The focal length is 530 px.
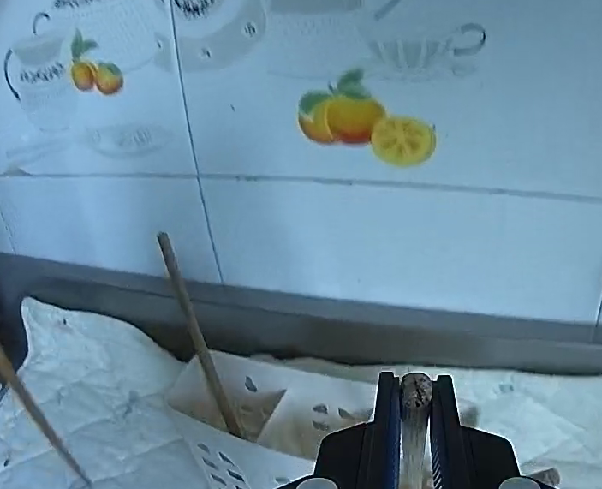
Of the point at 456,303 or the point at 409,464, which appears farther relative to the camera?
the point at 456,303

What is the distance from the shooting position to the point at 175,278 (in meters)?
0.354

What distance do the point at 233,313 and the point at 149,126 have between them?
0.180m

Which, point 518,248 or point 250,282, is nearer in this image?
point 518,248

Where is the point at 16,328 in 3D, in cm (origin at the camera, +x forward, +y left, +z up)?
(67.4, 41.5, -11.4)

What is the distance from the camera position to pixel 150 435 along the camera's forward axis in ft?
1.580

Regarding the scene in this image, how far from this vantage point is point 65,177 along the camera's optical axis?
1.660ft

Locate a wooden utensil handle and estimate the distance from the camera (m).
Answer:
(415, 430), 0.116 m

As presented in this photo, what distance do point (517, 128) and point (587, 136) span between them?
4.7 cm

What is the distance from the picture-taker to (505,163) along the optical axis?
0.333 metres

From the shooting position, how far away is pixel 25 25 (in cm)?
43.0

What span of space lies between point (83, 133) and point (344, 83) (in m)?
0.265

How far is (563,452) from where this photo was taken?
1.245ft

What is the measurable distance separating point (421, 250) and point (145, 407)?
1.078 ft

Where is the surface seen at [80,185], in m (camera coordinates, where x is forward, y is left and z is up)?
(0.503, 0.227, 0.060)

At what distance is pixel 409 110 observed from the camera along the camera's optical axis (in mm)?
342

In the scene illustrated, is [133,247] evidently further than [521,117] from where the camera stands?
Yes

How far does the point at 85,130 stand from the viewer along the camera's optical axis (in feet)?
1.519
